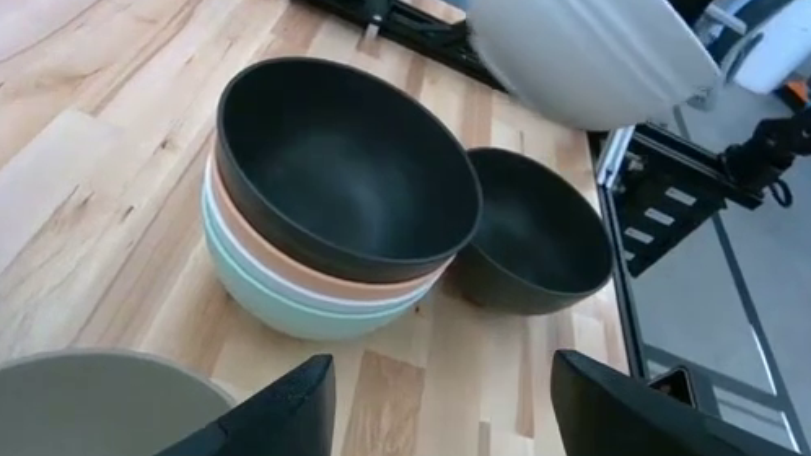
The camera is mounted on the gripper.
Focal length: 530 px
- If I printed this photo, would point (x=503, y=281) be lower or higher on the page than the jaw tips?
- In the photo, point (x=503, y=281) appears higher than the jaw tips.
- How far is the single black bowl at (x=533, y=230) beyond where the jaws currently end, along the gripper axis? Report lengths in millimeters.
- 365 millimeters more.
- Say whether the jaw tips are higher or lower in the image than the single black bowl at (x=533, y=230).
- In the image, the jaw tips appear lower than the single black bowl at (x=533, y=230).
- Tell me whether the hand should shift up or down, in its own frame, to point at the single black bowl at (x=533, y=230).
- Move the gripper down.
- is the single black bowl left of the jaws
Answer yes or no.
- No.
